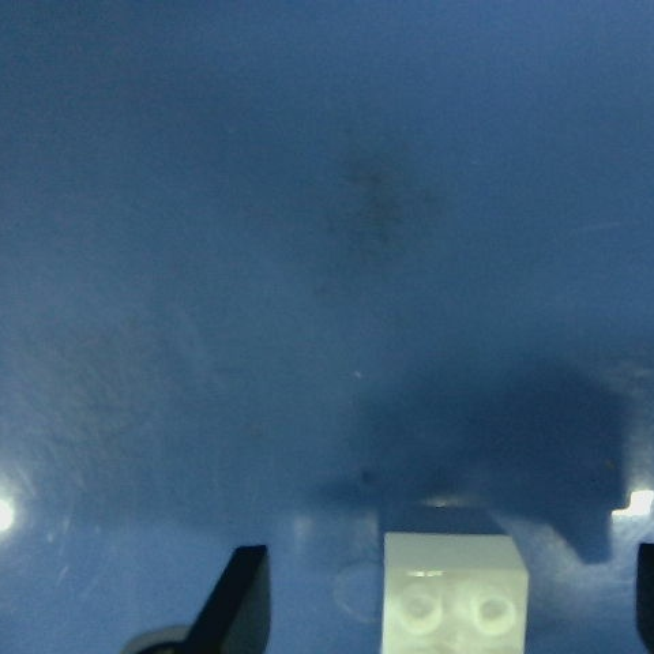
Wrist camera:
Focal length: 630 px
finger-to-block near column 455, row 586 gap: 0.8 centimeters.
